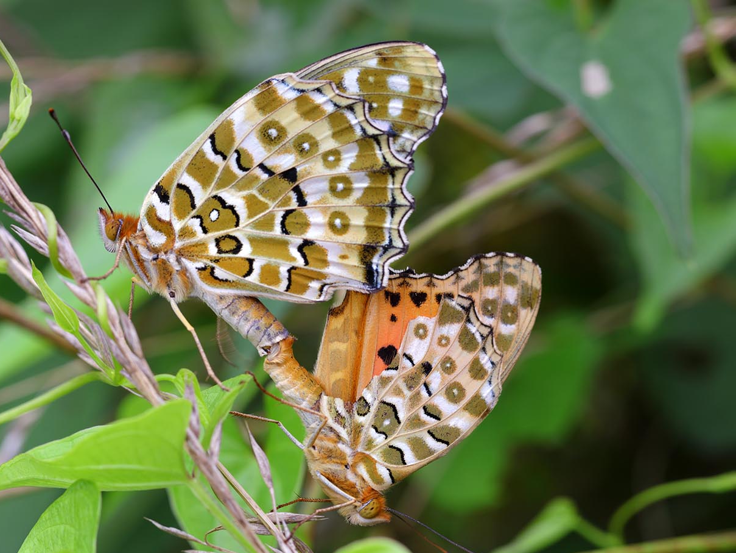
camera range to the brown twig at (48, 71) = 19cm
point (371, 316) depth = 12cm
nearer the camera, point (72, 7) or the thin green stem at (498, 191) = the thin green stem at (498, 191)
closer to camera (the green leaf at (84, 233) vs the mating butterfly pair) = the mating butterfly pair
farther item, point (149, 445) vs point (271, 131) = point (271, 131)
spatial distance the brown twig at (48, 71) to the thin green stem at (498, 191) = 8cm
